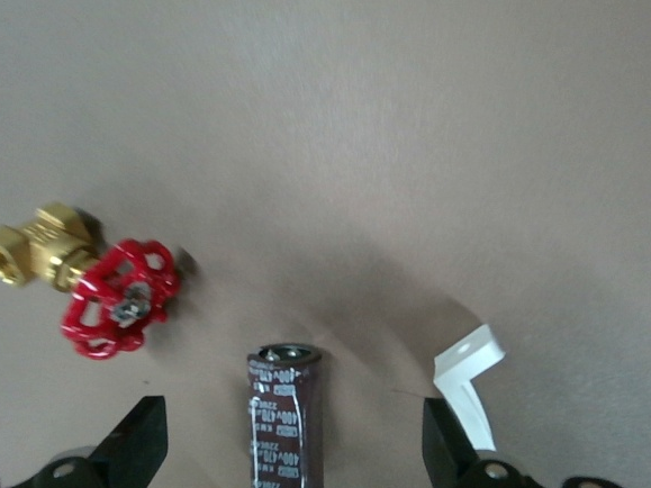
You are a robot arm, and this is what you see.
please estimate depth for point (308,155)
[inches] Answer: 7.2
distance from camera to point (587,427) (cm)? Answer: 16.7
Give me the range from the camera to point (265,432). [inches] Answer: 6.6
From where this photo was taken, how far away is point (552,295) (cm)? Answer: 16.7
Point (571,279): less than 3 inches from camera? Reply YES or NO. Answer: NO
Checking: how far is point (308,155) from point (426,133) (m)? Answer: 0.048
